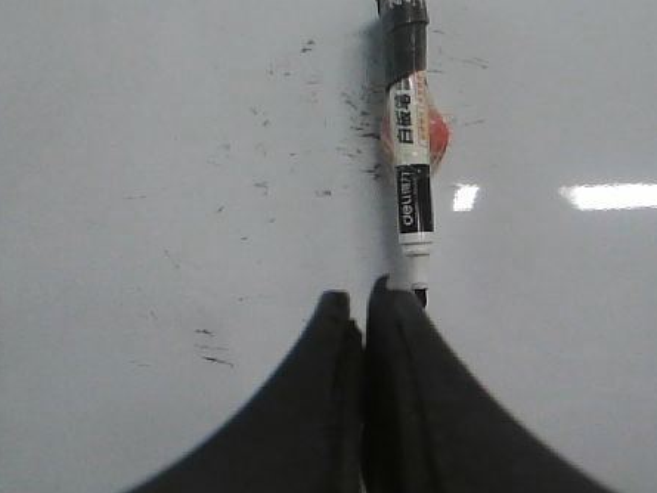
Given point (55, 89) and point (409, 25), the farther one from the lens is point (55, 89).
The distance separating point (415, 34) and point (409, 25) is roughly 4 millimeters.
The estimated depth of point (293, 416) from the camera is 78 millimeters.
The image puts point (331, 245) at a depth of 326 millimeters.
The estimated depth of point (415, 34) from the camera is 293 millimeters.
